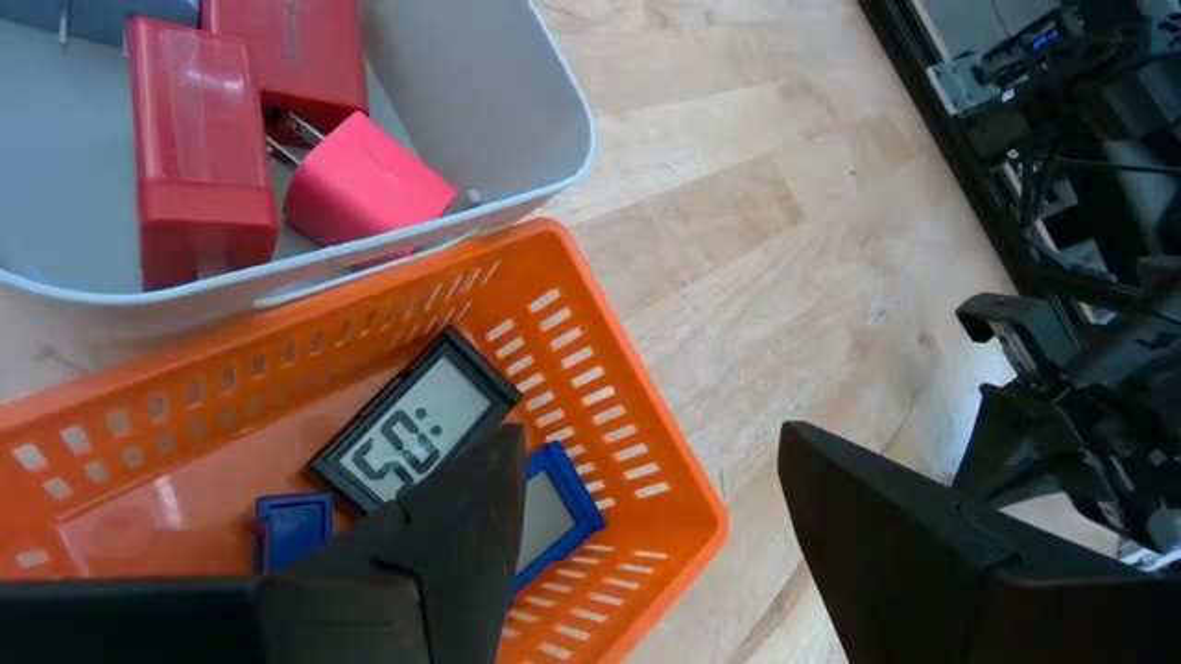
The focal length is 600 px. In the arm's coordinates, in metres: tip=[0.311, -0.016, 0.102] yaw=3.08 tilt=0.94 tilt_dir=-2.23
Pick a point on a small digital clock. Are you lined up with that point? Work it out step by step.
Small digital clock: at (410, 439)
Going straight down, the gripper lands at: (415, 501)
Error right in the picture ≈ -0.007 m
Error up in the picture ≈ 0.018 m
Picture right, in the arm's axes = (cos(yaw), sin(yaw)) = (cos(3.08), sin(3.08)) = (-0.998, 0.062)
Picture up, in the arm's axes = (-sin(yaw), cos(yaw)) = (-0.062, -0.998)
Move = error right · picture right + error up · picture up = -0.007 · (-0.998, 0.062) + 0.018 · (-0.062, -0.998) = (0.006, -0.018) m
Goal = tip + move = (0.311, -0.016) + (0.006, -0.018) = (0.317, -0.034) m
Length of the move = √(0.006² + (-0.018)²) = 0.019 m
Lined up (within 0.02 m)? 0.019 < 0.02, so yes
